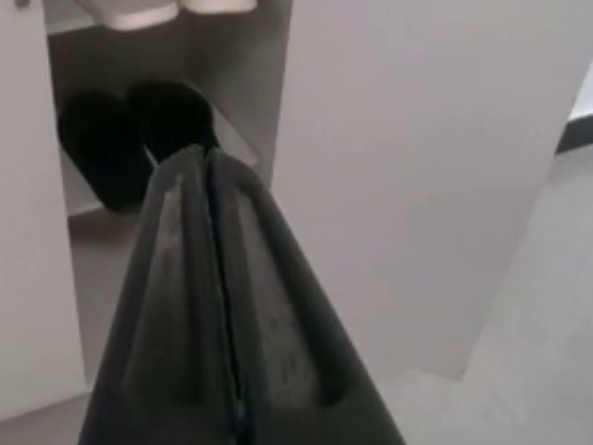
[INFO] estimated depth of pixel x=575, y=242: 1293mm
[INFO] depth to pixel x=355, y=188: 736mm
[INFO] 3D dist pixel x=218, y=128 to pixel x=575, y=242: 712mm
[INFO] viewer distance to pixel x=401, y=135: 692mm
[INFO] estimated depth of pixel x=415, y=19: 627mm
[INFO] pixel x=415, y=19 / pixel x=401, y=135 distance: 106mm
